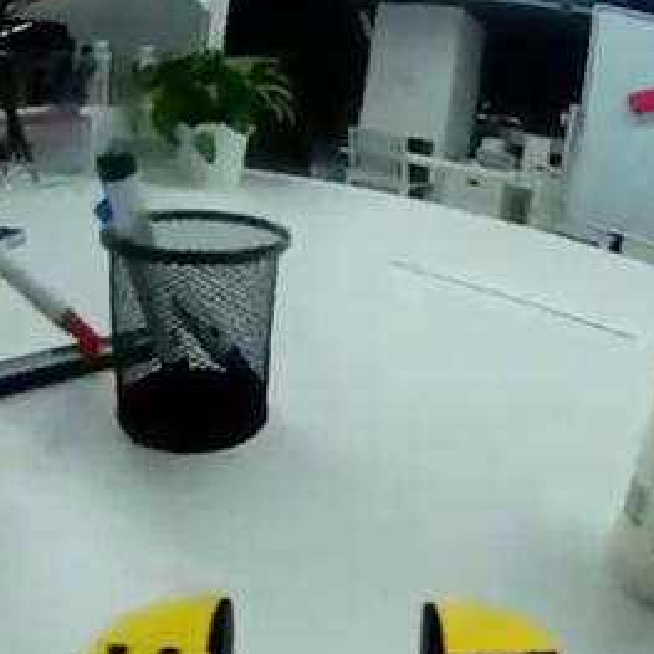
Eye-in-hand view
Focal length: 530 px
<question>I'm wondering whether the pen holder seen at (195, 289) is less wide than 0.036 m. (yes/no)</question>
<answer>No</answer>
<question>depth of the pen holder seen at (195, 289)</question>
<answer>Roughly 0.205 m</answer>
